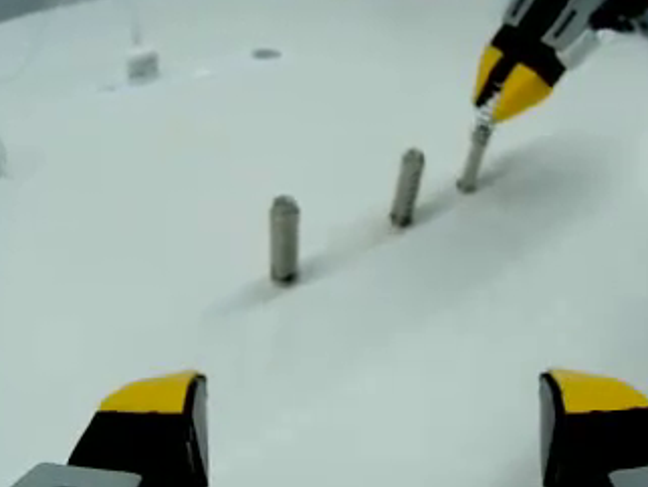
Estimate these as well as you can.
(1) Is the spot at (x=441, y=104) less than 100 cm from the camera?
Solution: yes
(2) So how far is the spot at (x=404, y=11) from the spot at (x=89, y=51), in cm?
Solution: I'd say 62.6 cm.
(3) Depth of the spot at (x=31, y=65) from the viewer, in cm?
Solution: About 48.1 cm.
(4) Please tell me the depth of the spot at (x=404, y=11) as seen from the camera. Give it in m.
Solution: Depth: 0.791 m.
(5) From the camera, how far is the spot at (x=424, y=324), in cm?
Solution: 23.9 cm, roughly.
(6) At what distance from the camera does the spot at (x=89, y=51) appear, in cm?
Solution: Estimated at 51.8 cm.
